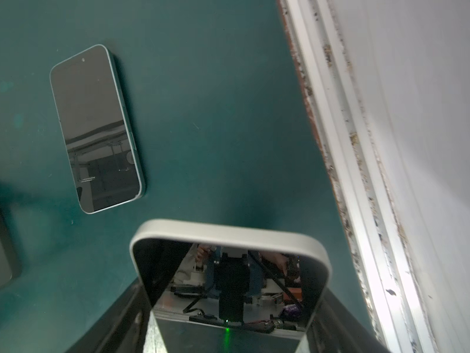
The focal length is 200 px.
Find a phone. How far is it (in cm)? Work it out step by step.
Location: (84, 81)
Opposite edges: (78, 53), (114, 206)
Span in pixels = √((114 - 78)² + (206 - 53)²) = 157 px
Physical span ≈ 14.8 cm
Depth = focal length × physical span / span in pixels = 200 × 14.8 / 157 = 18.9 cm
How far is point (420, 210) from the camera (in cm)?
16.0
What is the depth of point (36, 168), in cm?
21.5
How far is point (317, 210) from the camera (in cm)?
16.4
